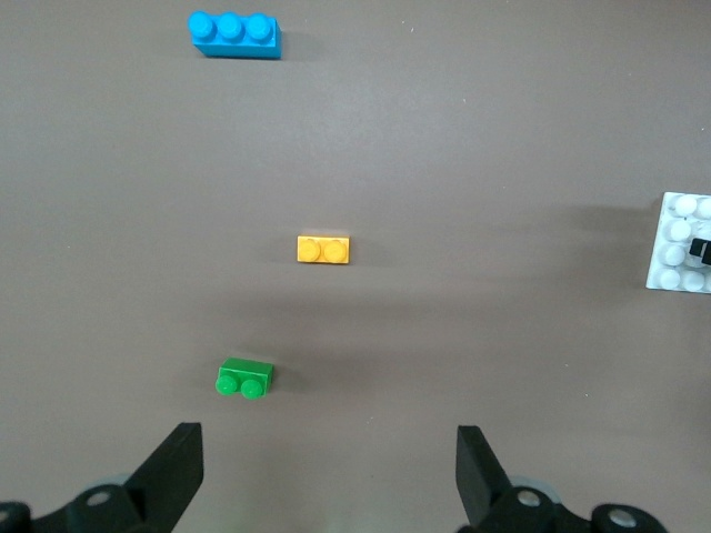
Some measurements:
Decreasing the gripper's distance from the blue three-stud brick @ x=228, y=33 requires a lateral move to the left.
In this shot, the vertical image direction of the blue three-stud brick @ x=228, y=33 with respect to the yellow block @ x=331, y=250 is up.
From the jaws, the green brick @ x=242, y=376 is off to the left as seen in the photo.
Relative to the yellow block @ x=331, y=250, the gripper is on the right.
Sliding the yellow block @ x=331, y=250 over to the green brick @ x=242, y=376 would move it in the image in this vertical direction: down.
